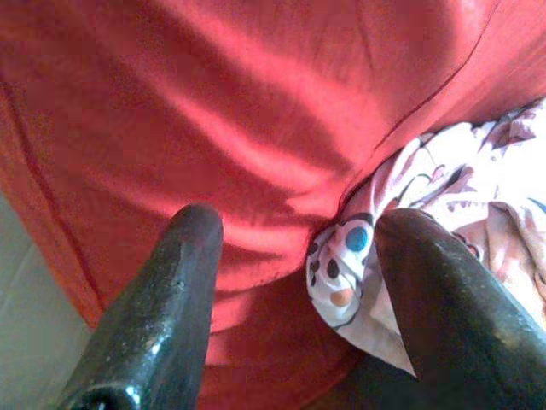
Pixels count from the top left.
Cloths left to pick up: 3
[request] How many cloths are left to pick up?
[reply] 3 cloths.
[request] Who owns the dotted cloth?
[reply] Can't tell from the photo.
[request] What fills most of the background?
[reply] A large piece of red fabric fills most of the background.
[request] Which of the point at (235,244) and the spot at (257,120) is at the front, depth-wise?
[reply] spot at (257,120)
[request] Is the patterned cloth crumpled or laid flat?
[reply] The patterned cloth is crumpled.
